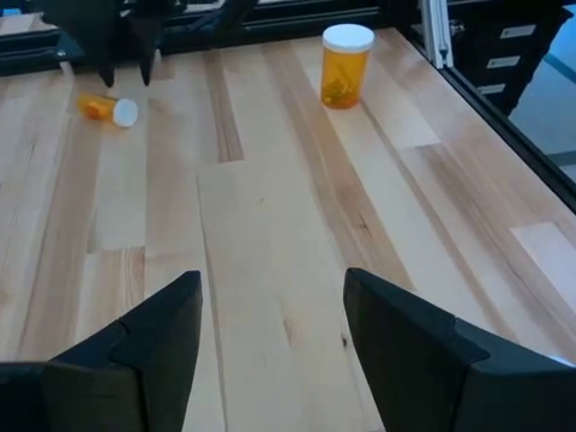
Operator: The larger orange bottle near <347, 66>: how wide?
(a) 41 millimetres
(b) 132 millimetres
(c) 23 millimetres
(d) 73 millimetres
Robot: a
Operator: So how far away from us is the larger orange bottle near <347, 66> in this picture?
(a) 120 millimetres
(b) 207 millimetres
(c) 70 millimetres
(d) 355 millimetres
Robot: d
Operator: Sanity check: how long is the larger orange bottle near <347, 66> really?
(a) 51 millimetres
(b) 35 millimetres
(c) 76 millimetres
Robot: c
